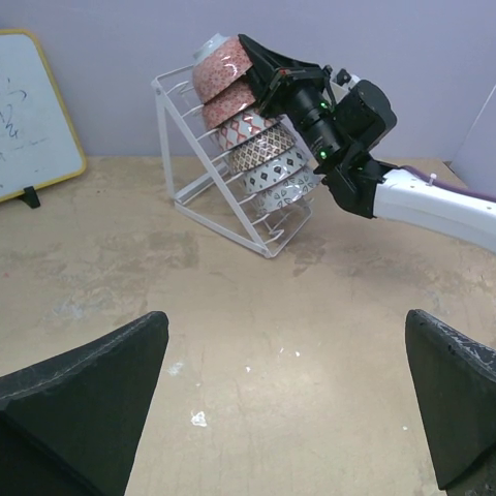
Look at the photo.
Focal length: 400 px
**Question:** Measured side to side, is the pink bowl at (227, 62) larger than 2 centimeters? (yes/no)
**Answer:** yes

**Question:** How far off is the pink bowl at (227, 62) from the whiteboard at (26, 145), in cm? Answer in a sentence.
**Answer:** I'd say 32.8 centimeters.

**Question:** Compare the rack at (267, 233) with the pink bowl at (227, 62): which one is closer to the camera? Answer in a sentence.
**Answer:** The pink bowl is nearer the lens.

